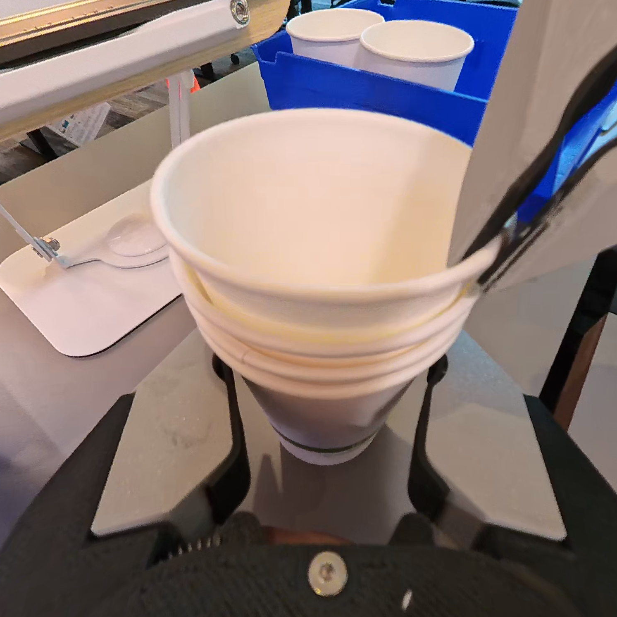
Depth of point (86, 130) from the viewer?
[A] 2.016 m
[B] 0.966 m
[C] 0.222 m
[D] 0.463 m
A

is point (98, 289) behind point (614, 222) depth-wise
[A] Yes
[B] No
A

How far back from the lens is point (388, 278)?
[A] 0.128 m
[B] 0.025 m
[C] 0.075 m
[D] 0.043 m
A

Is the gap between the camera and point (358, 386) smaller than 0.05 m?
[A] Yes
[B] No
B

